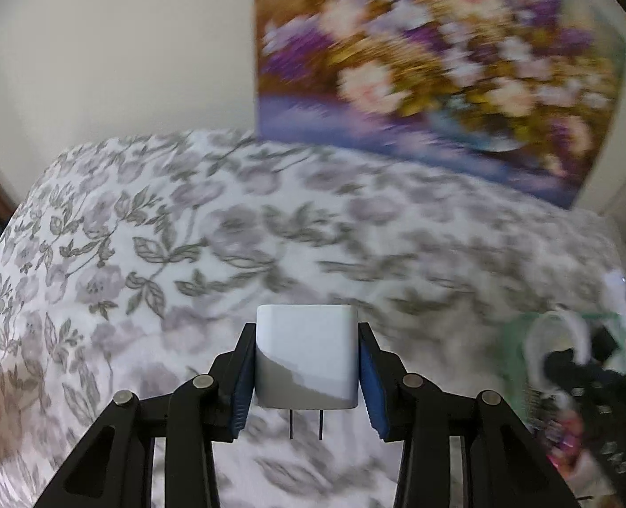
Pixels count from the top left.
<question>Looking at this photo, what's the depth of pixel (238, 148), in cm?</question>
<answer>35.4</answer>
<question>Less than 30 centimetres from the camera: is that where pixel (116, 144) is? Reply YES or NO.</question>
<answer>NO.</answer>
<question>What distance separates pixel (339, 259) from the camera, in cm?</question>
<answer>26.3</answer>
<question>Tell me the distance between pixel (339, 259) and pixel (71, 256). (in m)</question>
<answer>0.334</answer>
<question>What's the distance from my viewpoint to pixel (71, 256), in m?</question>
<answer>0.246</answer>
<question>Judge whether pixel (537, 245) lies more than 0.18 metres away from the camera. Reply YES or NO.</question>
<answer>YES.</answer>
